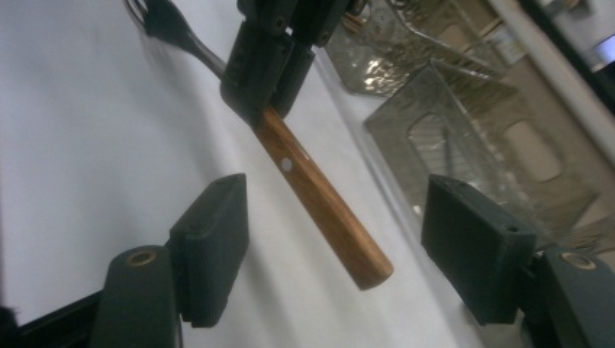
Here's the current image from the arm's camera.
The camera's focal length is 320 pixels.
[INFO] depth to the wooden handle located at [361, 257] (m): 0.110
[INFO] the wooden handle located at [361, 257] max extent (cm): 8.3
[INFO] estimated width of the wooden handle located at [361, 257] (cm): 1.3
